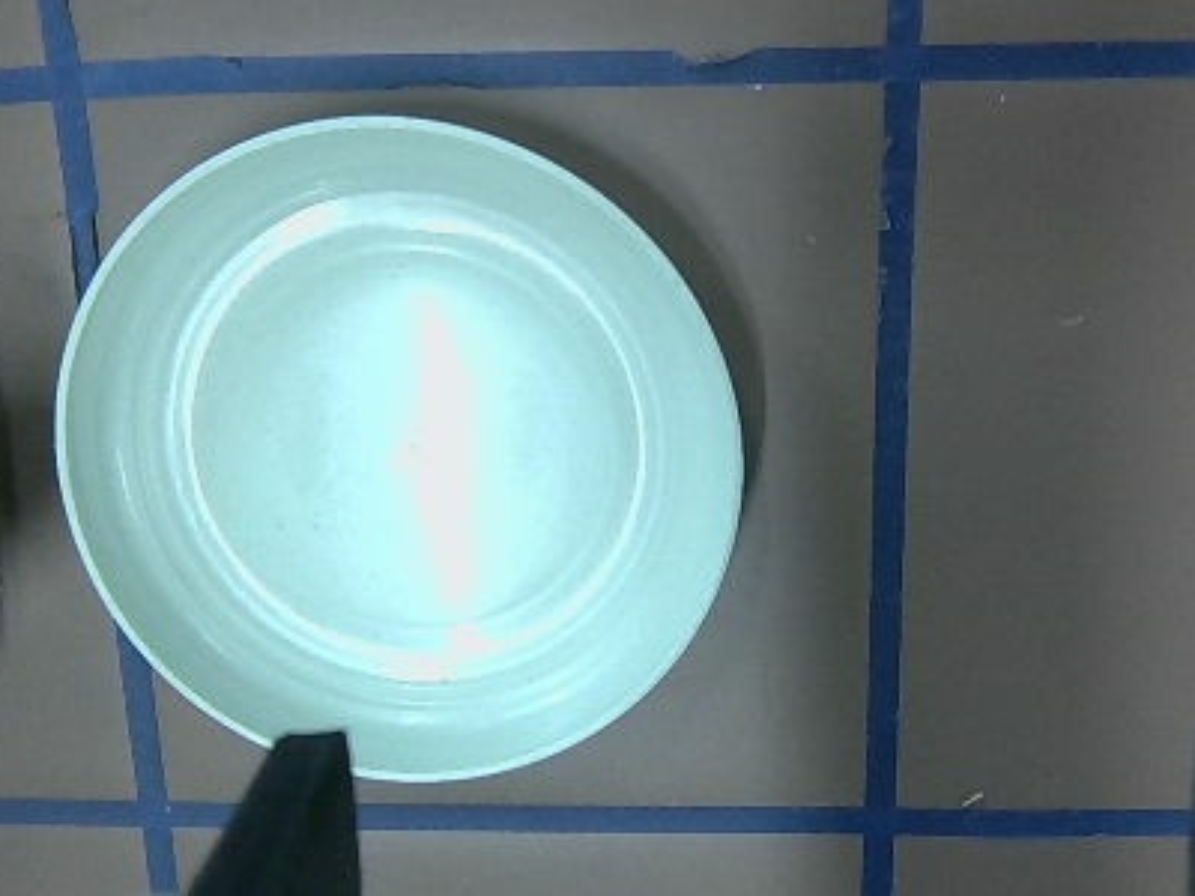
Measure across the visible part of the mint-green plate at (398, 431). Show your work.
Actual span ~ 19.7 cm
Opposite edges: (70, 343), (726, 549)
Span in pixels = sqrt((726 - 70)**2 + (549 - 343)**2) = 688 px
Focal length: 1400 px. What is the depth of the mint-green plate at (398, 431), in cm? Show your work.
Distance = focal length * actual span / span in pixels = 1400 * 19.7 / 688 = 40.1 cm
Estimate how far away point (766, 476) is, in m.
0.425
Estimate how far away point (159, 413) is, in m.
0.417
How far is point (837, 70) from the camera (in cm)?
39.2
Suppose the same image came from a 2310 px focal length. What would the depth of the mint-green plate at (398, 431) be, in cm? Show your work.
Distance = focal length * actual span / span in pixels = 2310 * 19.7 / 688 = 66.1 cm
